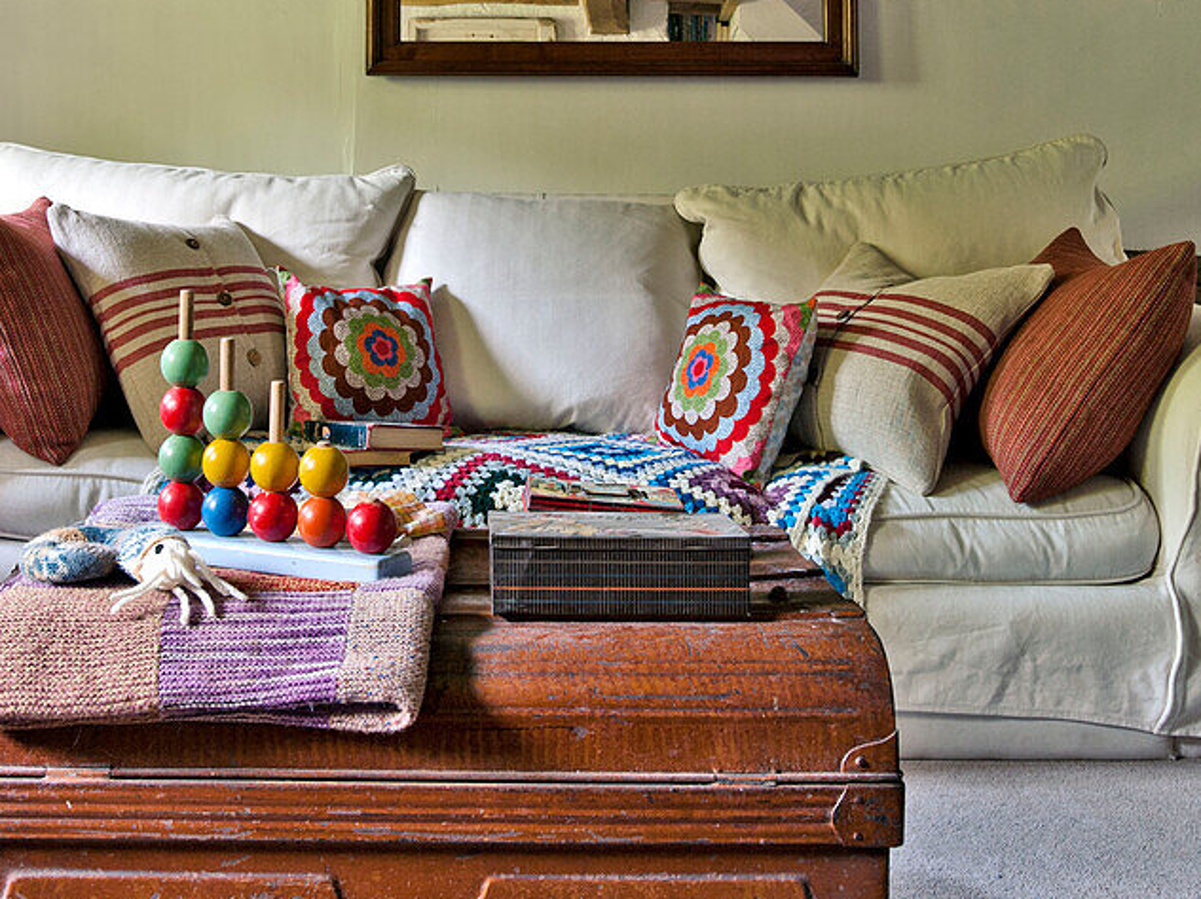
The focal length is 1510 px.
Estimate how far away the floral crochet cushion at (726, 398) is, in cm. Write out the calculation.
Edges: (811, 300), (755, 483)
Actual size ≈ 31.2 cm
Apparent size = √((811 - 755)² + (483 - 300)²) = 191 px
Depth = focal length · actual size / apparent size = 1510 · 31.2 / 191 = 246.7 cm
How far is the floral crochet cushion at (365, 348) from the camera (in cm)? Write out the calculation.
Edges: (287, 350), (437, 350)
Actual size ≈ 25.7 cm
Apparent size = 437 - 287 = 150 px
Depth = focal length · actual size / apparent size = 1510 · 25.7 / 150 = 258.7 cm
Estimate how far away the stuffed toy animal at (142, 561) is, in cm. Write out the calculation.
Edges: (22, 554), (246, 596)
Actual size ≈ 21.0 cm
Apparent size = √((246 - 22)² + (596 - 554)²) = 228 px
Depth = focal length · actual size / apparent size = 1510 · 21.0 / 228 = 139.1 cm
